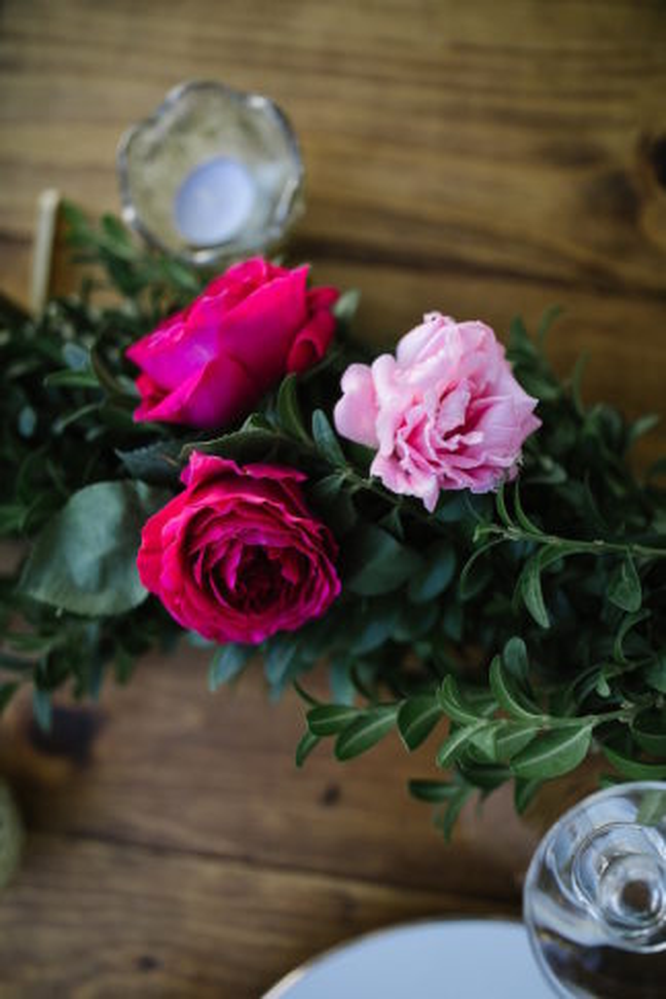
Input: the scalloped glass rim at (x=235, y=243) how wide
[1] 70mm
[2] 21mm
[3] 31mm
[4] 47mm
Output: [1]
Input: Wider than 90mm? I mean the glass votive holder at (x=210, y=173).
[1] No
[2] Yes
Output: [1]
Input: Measure longest side of the magenta rose at (x=233, y=346).
[1] 152mm
[2] 70mm
[3] 224mm
[4] 103mm
Output: [2]
Input: How much is the width of the white candle at (x=214, y=202)?
[1] 24mm
[2] 39mm
Output: [2]
